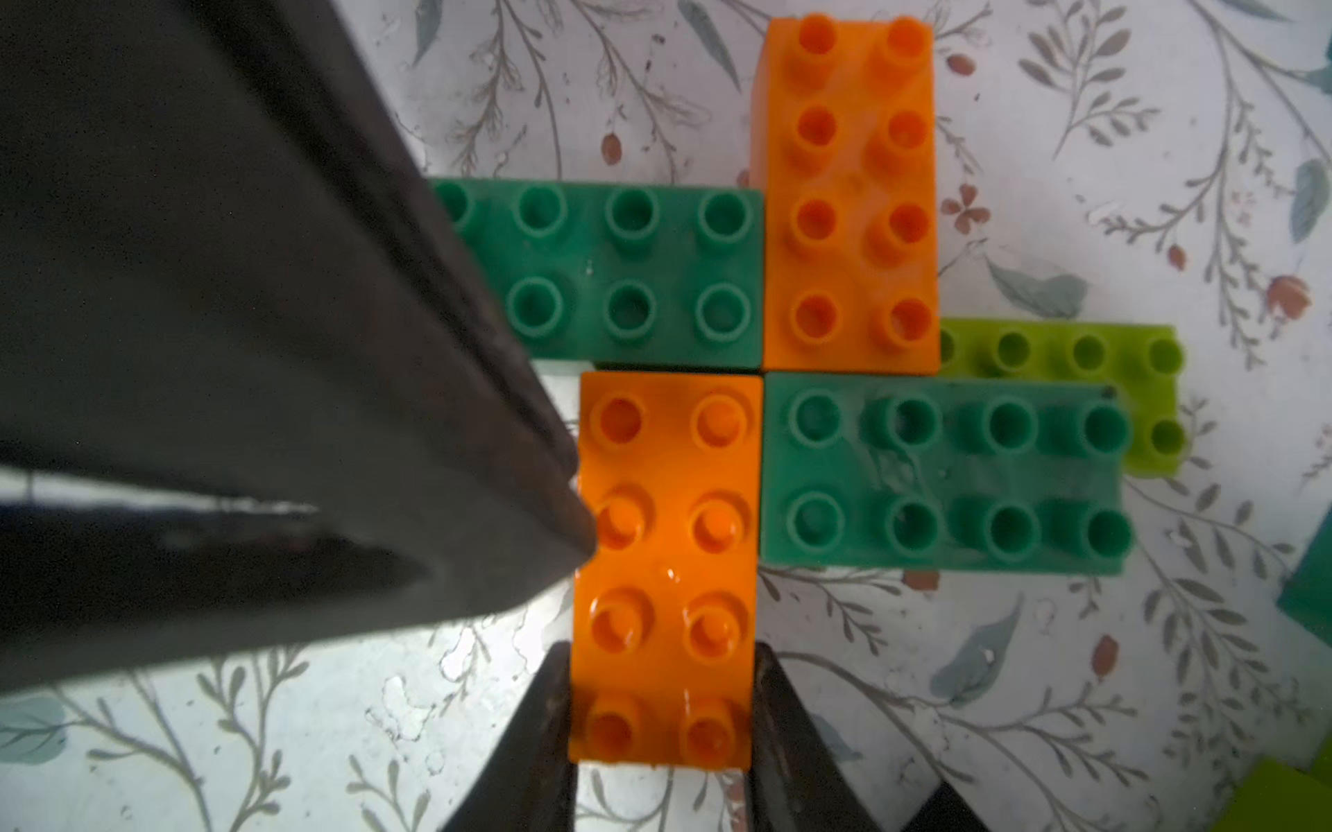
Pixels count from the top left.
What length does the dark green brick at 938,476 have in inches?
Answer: 2.6 inches.
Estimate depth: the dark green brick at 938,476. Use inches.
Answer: 3.4 inches.
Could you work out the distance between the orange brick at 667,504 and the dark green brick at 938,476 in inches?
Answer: 2.0 inches.
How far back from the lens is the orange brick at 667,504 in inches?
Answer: 3.4 inches.
